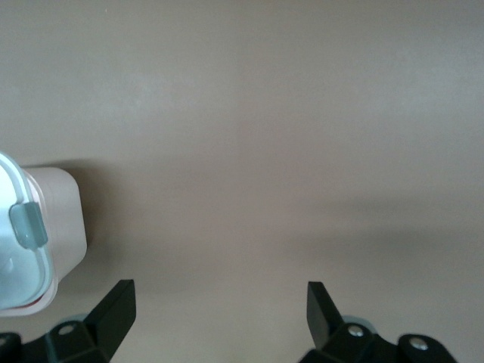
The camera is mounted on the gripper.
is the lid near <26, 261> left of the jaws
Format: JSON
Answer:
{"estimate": true}
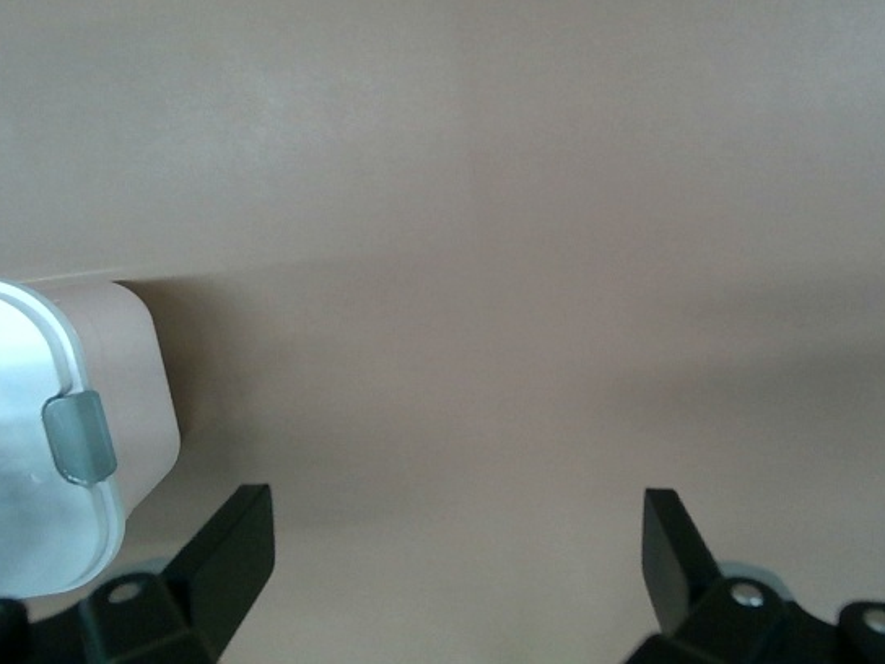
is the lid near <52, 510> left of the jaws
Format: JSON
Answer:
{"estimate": true}
